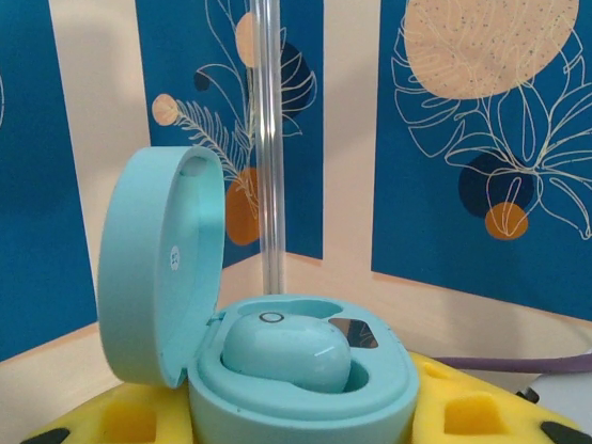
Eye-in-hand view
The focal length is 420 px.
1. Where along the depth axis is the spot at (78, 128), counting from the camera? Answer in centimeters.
57.4 cm.
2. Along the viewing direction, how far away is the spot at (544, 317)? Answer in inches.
25.5 in.
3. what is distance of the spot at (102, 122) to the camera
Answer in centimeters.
59.9 cm.
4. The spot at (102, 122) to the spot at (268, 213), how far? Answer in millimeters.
400 mm.
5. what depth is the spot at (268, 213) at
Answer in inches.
35.8 in.
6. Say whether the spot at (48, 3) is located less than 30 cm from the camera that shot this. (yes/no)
No.
